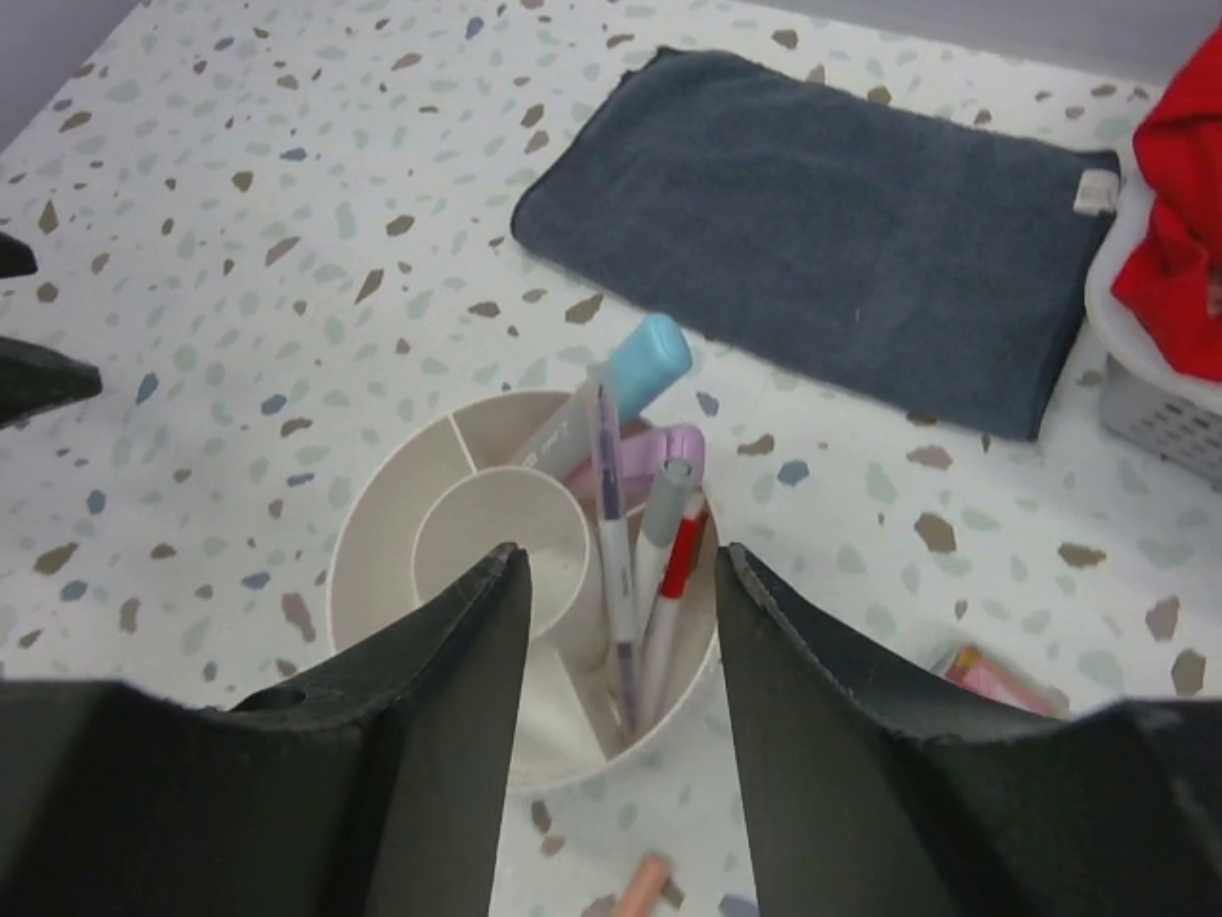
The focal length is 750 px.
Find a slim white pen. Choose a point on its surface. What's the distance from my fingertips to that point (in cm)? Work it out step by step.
Where the fingertips would meet: at (619, 560), depth ≈ 14.9 cm
Slim white pen: at (659, 640), depth ≈ 26.6 cm
Ahead = object depth - fingertip depth = 26.6 - 14.9 = 11.7 cm
Right of the fingertips ≈ 1.3 cm
Down from the fingertips ≈ 4.2 cm
Total distance = √(ahead² + right² + down²) = √(11.7² + 1.3² + 4.2²) = 12.5 cm
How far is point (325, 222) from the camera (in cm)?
47.5
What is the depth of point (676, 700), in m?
0.259
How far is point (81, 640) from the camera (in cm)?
39.2
